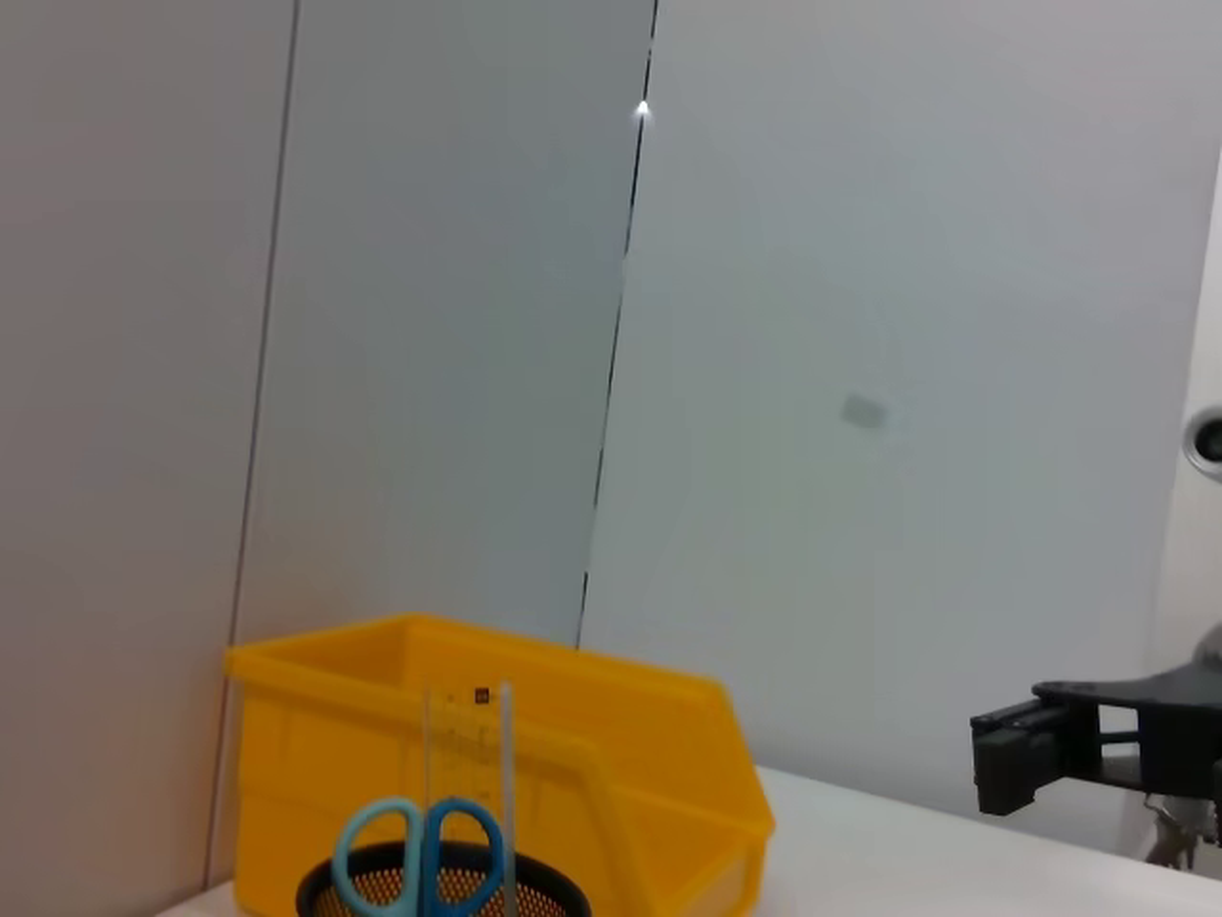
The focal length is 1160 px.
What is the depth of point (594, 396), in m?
0.88
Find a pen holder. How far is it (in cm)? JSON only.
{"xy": [375, 868], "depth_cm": 35.9}
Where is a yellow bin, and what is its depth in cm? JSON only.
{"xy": [642, 803], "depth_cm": 56.5}
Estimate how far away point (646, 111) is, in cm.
88.7
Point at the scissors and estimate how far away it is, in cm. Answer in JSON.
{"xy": [422, 849], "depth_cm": 35.0}
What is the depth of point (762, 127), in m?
0.86
